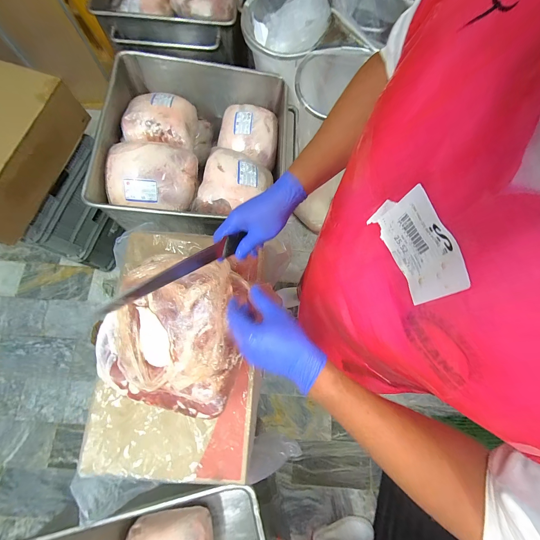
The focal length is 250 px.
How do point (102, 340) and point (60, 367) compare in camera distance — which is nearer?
point (102, 340)

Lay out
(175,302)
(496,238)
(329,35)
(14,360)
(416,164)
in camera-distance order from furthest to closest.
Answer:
(14,360) → (329,35) → (175,302) → (416,164) → (496,238)

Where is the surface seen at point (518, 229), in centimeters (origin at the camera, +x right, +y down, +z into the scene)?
(13.0, -2.1, 13.1)

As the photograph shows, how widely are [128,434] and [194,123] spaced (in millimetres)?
1084

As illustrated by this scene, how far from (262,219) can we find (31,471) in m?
1.640

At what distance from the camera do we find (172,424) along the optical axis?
23.34 inches

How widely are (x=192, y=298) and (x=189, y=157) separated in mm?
614

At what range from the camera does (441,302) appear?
6.98 inches

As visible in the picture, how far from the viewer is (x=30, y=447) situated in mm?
1146

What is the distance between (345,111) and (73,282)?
158.6 centimetres

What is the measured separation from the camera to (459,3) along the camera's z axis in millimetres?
153

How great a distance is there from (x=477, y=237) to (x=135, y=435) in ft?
2.440

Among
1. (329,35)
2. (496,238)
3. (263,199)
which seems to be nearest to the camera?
(496,238)

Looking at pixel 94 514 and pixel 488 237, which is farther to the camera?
pixel 94 514

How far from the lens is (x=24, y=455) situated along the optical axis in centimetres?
113.4

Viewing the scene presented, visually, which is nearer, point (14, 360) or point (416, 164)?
point (416, 164)

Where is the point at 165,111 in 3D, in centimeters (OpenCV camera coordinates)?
(-38.9, -59.1, 89.9)

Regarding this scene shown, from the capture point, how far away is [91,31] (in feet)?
4.952

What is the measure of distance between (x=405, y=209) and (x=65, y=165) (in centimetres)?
118.3

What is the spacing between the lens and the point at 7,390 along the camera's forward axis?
1.180 m

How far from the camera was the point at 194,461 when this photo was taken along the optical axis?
579 mm

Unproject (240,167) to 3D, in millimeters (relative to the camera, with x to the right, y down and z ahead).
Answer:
(-109, -372, 885)

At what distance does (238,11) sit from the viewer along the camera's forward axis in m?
1.006
